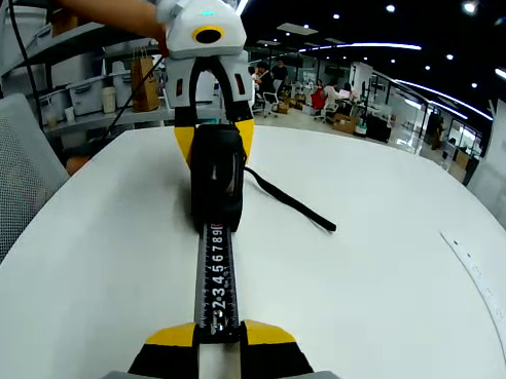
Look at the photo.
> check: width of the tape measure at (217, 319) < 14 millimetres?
no
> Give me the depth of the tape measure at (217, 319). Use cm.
12 centimetres
